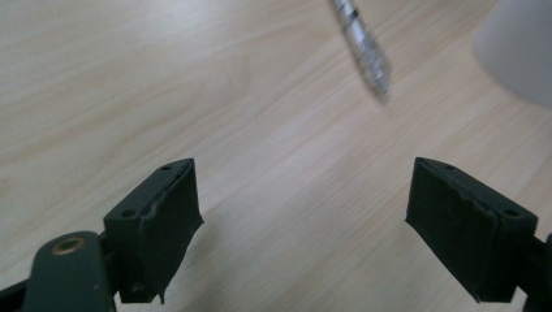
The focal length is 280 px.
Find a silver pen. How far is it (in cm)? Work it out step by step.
Position in the image: (372, 60)
Endpoints: (354, 51), (377, 41)
Apparent size = √((377 - 354)² + (51 - 41)²) = 25 px
Actual size ≈ 1.4 cm
Depth = focal length · actual size / apparent size = 280 · 1.4 / 25 = 15.7 cm
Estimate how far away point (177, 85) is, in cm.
15.3
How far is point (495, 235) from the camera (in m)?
0.06
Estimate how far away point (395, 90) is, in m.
0.16
